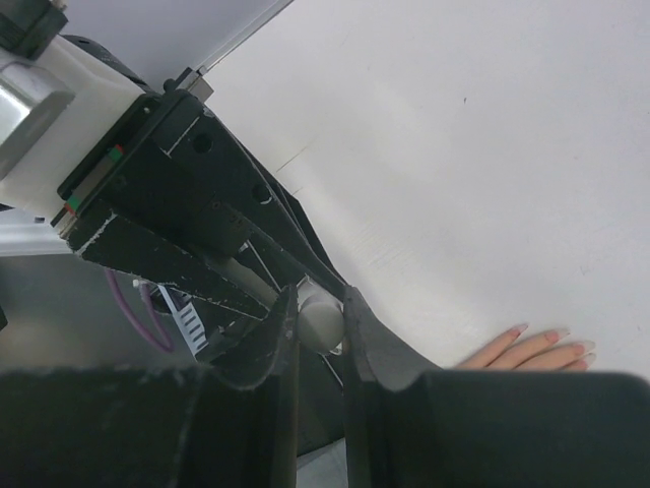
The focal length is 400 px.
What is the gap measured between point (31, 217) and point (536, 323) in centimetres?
48.1

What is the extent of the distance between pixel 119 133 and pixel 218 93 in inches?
18.48

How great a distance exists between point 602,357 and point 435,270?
0.560 ft

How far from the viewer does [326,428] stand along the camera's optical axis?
0.409 meters

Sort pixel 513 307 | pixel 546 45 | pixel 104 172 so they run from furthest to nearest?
pixel 546 45 → pixel 513 307 → pixel 104 172

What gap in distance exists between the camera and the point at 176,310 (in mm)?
496

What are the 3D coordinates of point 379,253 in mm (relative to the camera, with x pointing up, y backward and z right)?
(-5, -445, 60)

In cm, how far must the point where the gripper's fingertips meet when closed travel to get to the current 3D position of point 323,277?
3.8

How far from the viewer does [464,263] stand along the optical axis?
417 millimetres

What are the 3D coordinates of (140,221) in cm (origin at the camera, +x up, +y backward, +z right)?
(1.1, -15.1, -7.1)

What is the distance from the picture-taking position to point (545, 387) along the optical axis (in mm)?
33

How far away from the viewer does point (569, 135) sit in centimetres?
42.1

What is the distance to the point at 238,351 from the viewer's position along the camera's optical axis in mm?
88

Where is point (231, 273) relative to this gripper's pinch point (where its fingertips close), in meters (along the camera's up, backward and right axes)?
(0.006, -0.035, -0.043)

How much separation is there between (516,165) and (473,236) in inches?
3.62

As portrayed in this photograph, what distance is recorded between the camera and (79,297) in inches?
21.16

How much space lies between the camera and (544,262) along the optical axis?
0.397m

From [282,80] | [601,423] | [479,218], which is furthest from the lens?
[282,80]

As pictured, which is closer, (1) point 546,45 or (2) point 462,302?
(2) point 462,302

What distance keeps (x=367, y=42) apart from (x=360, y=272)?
0.309 meters

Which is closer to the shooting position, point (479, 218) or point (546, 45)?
point (479, 218)

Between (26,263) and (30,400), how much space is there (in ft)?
2.250

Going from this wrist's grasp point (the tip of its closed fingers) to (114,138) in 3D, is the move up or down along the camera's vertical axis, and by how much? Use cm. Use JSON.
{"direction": "up", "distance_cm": 5.8}

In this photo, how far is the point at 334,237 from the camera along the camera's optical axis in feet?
1.524

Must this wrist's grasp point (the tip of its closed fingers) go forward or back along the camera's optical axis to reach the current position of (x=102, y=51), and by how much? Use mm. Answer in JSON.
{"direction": "forward", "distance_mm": 57}

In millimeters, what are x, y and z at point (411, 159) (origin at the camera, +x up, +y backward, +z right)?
(105, -463, 100)
